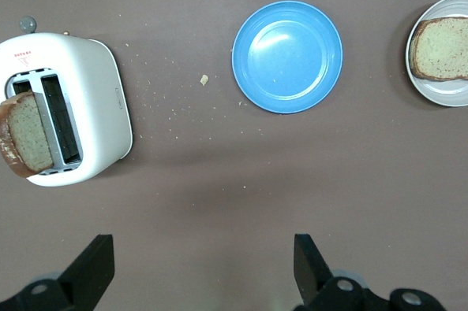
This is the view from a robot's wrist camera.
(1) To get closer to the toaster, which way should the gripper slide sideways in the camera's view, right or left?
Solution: left
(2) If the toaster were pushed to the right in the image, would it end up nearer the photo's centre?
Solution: yes
